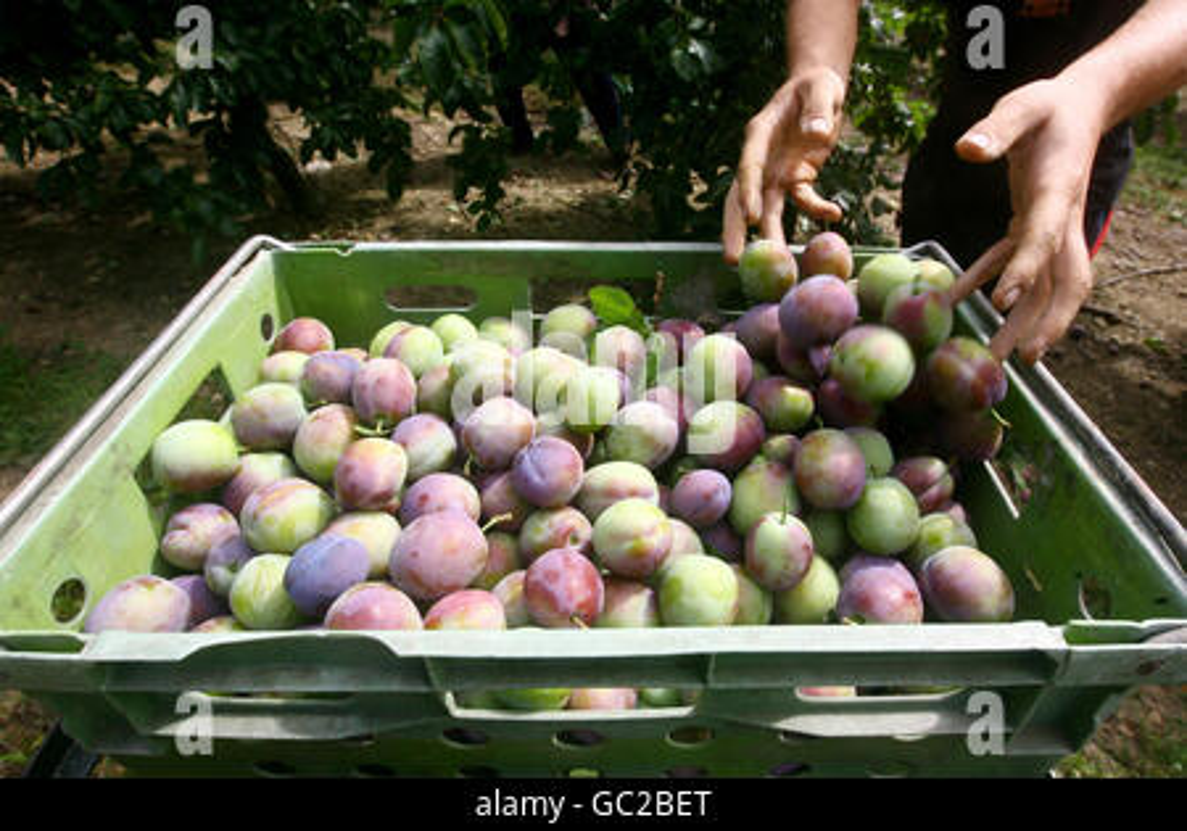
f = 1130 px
1. Along its longest axis, how long is the plum located at [141, 608]? Measure in mm.
47
2. Looking at this photo, what's the depth of the plum located at [141, 608]? Measure in mm.
523
